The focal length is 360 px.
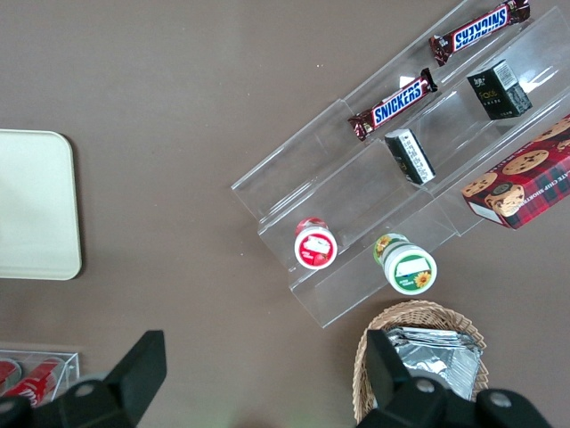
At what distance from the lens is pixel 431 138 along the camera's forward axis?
580 mm

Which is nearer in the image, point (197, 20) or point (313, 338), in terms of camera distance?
point (197, 20)

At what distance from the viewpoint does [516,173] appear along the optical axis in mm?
376

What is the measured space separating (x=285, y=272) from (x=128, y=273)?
278 mm

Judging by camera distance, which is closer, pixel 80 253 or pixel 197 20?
pixel 197 20

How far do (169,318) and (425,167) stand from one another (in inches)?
19.89

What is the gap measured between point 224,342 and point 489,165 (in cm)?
53.2

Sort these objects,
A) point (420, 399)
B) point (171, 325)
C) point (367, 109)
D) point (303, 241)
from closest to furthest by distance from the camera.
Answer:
point (420, 399) < point (303, 241) < point (367, 109) < point (171, 325)

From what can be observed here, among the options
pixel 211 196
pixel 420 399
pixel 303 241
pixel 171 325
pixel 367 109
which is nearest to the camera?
pixel 420 399

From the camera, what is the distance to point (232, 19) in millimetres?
543

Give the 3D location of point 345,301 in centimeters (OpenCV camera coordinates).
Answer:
(8.2, 13.6, 53.2)

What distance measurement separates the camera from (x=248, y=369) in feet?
2.178

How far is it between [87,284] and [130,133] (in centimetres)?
28.2

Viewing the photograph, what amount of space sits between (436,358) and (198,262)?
0.431 metres

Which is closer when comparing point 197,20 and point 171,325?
point 197,20

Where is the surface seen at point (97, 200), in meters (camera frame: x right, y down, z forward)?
(-0.327, -0.019, 0.601)

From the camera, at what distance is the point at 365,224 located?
0.603 m

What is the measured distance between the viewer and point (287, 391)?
2.203 ft

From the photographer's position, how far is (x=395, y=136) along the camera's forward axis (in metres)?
0.436

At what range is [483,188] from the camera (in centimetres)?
39.8

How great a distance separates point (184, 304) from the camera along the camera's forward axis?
64.1 cm

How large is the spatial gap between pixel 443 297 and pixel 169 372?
52.1 centimetres

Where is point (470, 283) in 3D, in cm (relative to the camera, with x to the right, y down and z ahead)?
(32.3, 13.0, 63.6)
